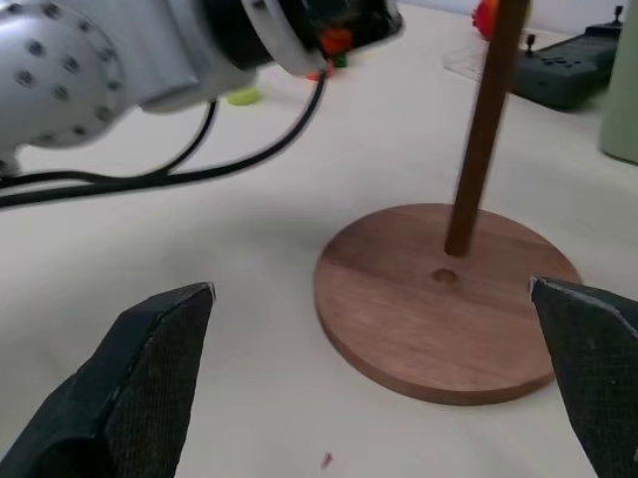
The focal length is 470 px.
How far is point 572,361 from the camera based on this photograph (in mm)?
84

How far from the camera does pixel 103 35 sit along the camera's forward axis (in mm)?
186

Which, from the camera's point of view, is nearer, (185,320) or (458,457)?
(185,320)

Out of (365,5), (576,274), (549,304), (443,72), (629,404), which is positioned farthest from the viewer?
(443,72)

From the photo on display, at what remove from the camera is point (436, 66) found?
21.09 inches

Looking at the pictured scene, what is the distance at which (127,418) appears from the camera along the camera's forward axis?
0.061m

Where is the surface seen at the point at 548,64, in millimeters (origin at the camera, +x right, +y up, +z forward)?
(206, 158, 414)

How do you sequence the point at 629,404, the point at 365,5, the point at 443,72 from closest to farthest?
the point at 629,404, the point at 365,5, the point at 443,72

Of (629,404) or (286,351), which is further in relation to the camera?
(286,351)

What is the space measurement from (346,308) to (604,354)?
0.159m

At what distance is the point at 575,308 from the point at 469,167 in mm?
132

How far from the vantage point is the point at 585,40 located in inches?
18.92

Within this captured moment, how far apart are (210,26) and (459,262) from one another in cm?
16.7

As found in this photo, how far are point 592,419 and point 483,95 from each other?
0.472ft

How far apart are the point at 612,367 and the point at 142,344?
0.240 ft

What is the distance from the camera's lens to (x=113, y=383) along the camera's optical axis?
61 millimetres

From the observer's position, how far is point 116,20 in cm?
18.6

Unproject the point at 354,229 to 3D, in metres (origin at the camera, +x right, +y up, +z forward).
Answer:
(0.021, 0.005, 0.275)

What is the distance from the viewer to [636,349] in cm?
6.7

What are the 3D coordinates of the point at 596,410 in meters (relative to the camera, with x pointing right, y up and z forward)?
(0.047, -0.029, 0.076)

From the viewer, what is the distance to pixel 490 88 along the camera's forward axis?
0.184m

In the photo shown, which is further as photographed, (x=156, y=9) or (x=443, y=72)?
(x=443, y=72)

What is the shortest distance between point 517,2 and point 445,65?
0.395m
